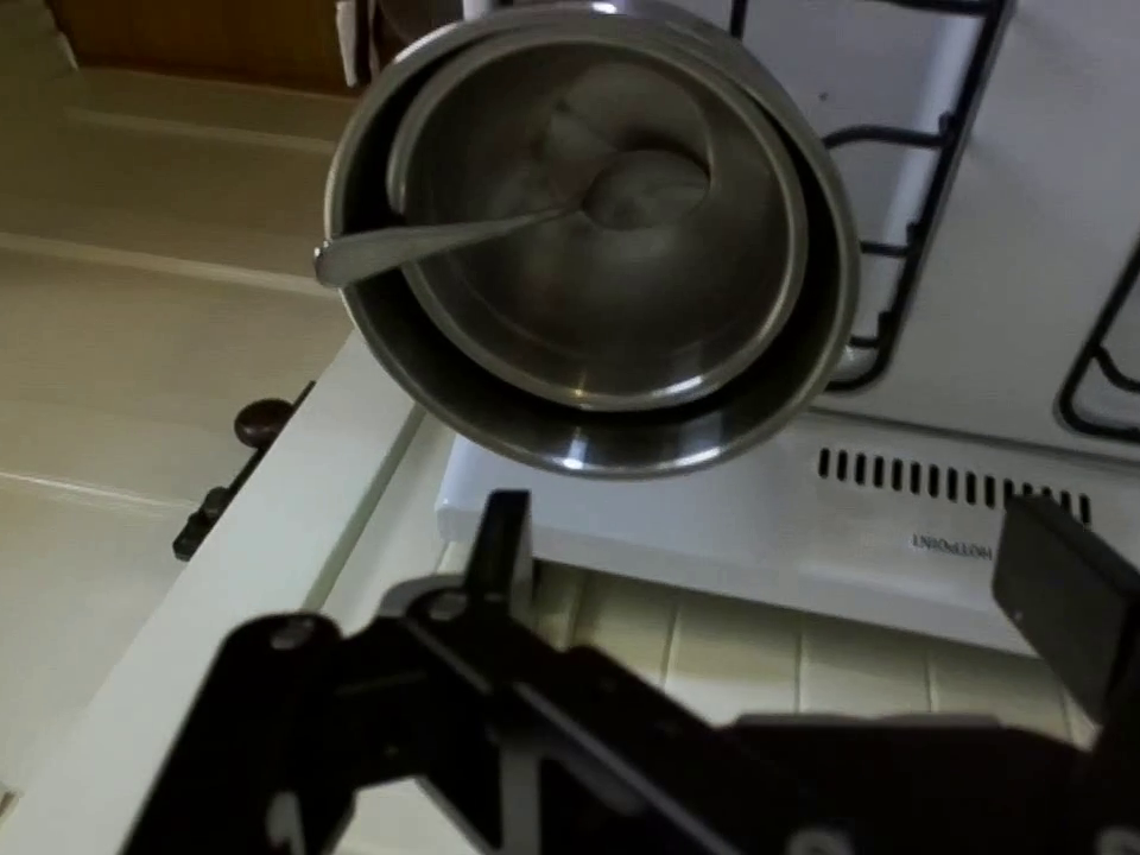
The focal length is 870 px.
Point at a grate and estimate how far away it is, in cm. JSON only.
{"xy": [855, 467], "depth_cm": 52.6}
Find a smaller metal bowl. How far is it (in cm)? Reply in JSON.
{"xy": [618, 318], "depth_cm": 42.3}
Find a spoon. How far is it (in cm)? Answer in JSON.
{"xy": [650, 185], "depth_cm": 40.5}
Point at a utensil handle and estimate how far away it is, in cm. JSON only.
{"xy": [354, 257], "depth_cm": 35.2}
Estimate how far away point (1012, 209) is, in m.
0.433
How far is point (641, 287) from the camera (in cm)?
42.2
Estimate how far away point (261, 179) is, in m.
1.194
